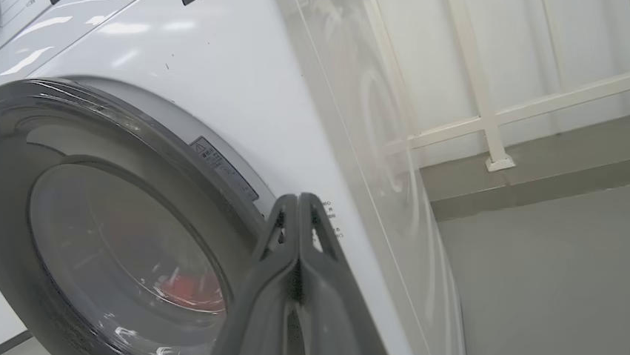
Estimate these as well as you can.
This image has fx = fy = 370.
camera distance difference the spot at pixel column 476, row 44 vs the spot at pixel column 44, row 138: 0.66 m
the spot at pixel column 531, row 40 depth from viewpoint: 0.96 m
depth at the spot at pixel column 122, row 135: 0.28 m
